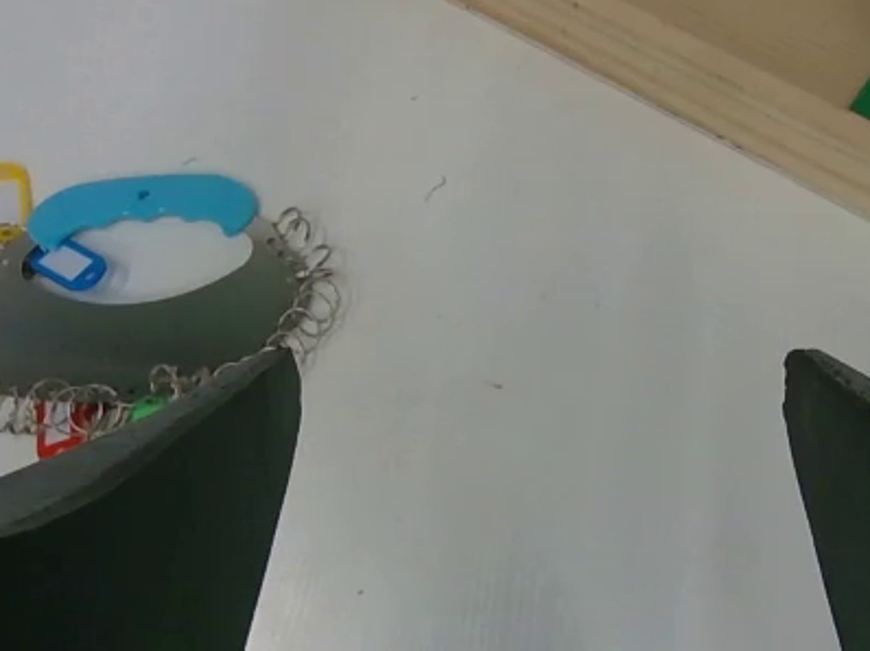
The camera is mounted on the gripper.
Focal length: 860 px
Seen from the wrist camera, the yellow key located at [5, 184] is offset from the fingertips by twenty-nine centimetres left.
